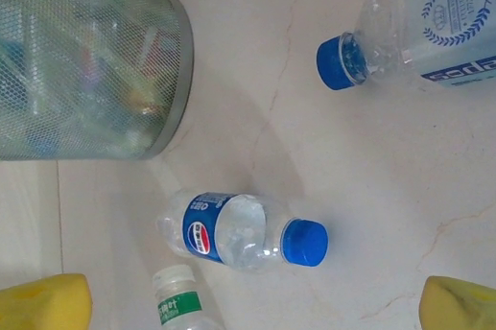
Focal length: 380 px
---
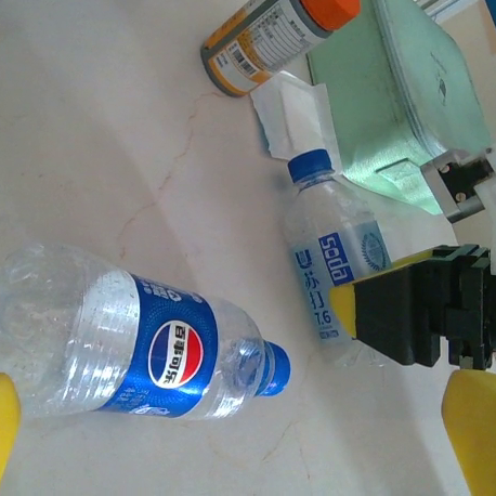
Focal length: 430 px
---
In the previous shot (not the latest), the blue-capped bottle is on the right.
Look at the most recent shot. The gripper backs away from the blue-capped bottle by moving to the left.
